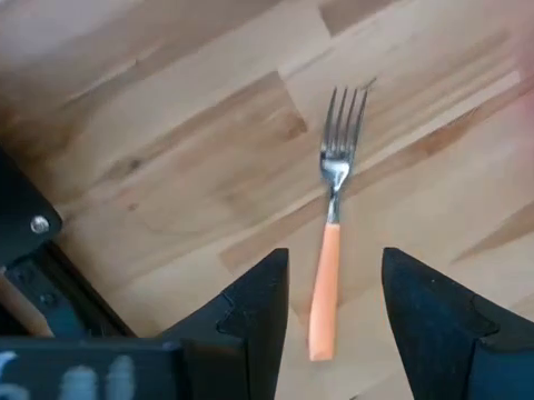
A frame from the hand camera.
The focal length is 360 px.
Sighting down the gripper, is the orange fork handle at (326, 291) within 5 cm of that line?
no
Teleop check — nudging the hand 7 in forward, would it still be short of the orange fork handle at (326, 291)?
no
